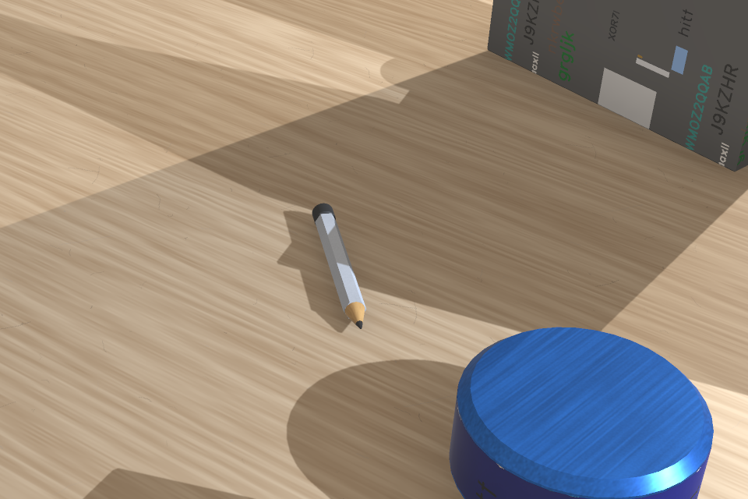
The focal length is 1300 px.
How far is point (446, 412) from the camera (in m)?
0.474
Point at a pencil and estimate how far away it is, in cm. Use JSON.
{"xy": [339, 263], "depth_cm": 53.4}
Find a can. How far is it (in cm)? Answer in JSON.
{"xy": [577, 421], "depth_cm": 42.1}
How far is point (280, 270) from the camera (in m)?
0.542
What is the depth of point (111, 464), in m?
0.440
